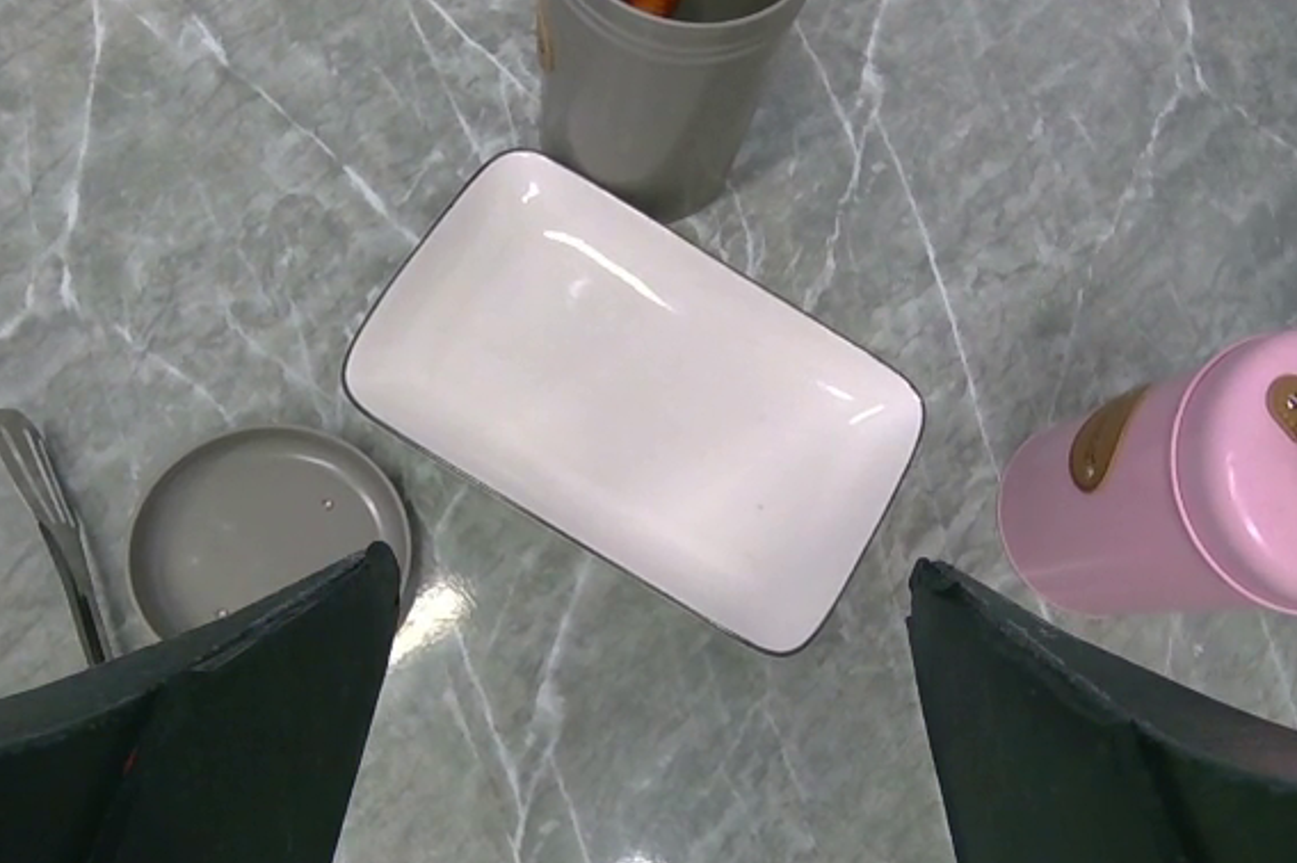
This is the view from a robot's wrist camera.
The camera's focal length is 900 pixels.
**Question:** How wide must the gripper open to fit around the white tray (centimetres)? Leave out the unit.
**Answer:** 15.2

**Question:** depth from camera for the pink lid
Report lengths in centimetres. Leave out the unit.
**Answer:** 31.3

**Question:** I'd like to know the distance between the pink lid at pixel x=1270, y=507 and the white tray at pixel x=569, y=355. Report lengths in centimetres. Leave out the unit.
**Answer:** 29.7

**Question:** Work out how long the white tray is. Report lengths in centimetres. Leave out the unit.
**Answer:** 25.2

